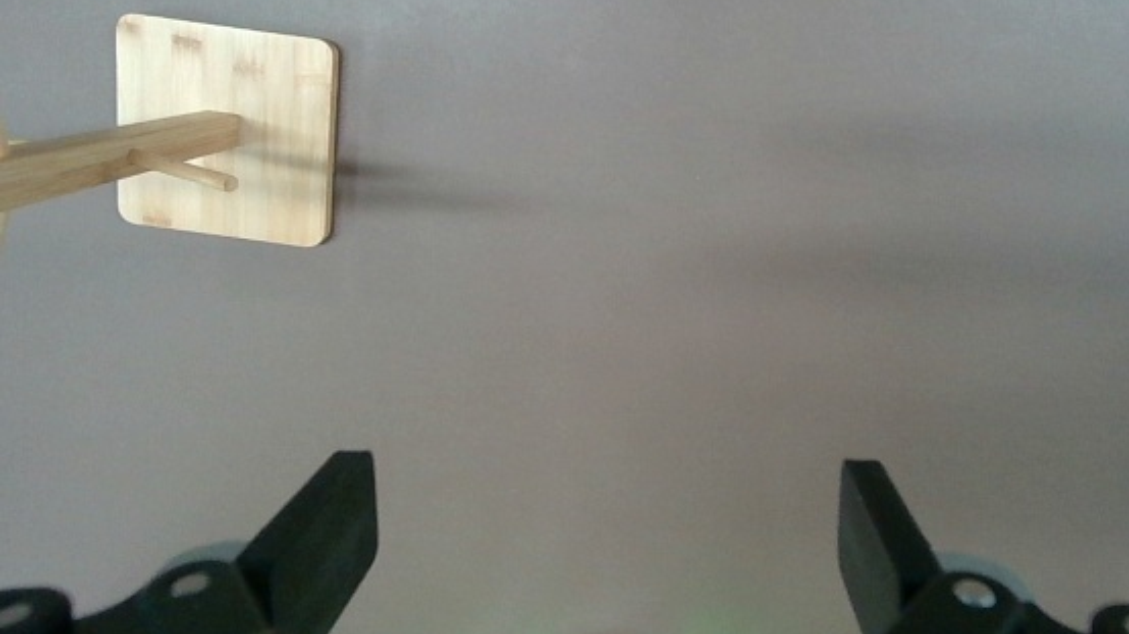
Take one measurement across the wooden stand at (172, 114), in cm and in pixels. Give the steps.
Real size ≈ 15.8 cm
Edges: (161, 224), (183, 21)
Size in the image = sqrt((183 - 161)^2 + (224 - 21)^2) = 204 px
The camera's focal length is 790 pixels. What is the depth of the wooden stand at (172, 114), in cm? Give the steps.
Distance from the camera = focal length * real size / size in the image = 790 * 15.8 / 204 = 61.2 cm
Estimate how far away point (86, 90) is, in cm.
59.8
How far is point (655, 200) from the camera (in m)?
0.616
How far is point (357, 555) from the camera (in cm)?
14.5
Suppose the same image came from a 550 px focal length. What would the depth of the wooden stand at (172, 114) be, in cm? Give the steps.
Distance from the camera = focal length * real size / size in the image = 550 * 15.8 / 204 = 42.6 cm
